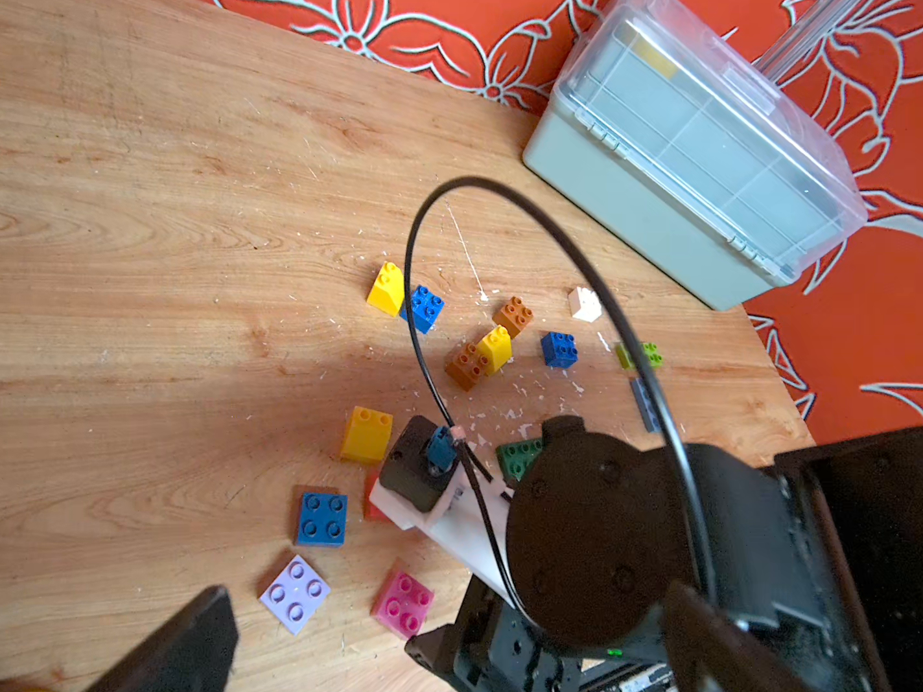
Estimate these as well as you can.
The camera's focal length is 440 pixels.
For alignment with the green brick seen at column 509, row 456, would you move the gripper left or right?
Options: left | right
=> right
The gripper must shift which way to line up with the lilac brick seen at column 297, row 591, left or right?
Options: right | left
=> left
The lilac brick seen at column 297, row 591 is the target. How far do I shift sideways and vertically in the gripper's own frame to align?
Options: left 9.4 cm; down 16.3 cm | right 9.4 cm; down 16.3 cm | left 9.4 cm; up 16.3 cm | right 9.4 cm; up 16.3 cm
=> left 9.4 cm; down 16.3 cm
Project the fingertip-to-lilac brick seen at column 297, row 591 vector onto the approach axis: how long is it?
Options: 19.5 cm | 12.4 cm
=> 12.4 cm
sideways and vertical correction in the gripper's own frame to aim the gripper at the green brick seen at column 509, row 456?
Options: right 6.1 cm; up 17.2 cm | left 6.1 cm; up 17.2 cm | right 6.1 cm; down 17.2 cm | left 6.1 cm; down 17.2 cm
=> right 6.1 cm; down 17.2 cm
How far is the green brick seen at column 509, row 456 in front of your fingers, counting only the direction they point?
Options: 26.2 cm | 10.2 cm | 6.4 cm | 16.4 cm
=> 26.2 cm
